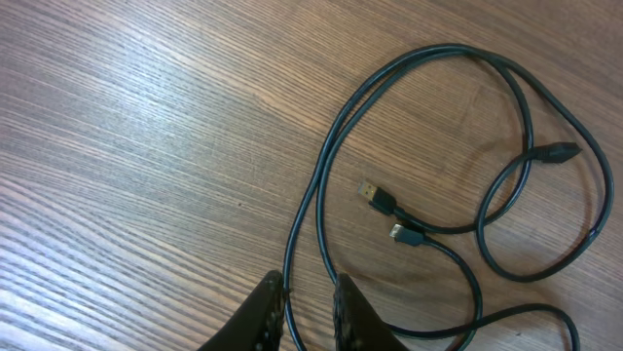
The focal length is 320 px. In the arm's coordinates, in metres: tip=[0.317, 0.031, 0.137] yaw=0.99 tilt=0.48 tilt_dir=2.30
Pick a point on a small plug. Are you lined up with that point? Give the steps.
Small plug: at (557, 152)
Spot straight below the gripper: (284, 221)
Error right in the picture ≈ 0.226 m
Error up in the picture ≈ 0.057 m
Picture right, in the arm's axes = (cos(yaw), sin(yaw)) = (cos(0.99), sin(0.99)) = (0.549, 0.836)
Picture up, in the arm's axes = (-sin(yaw), cos(yaw)) = (-0.836, 0.549)
Move = error right * picture right + error up * picture up = 0.226 * (0.549, 0.836) + 0.057 * (-0.836, 0.549) = (0.076, 0.220) m
Target = tip + move = (0.317, 0.031) + (0.076, 0.220) = (0.393, 0.251) m
Distance to move = sqrt(0.076^2 + 0.220^2) = 0.233 m
Lined up (within 0.02 m)? 0.233 >= 0.02, so no
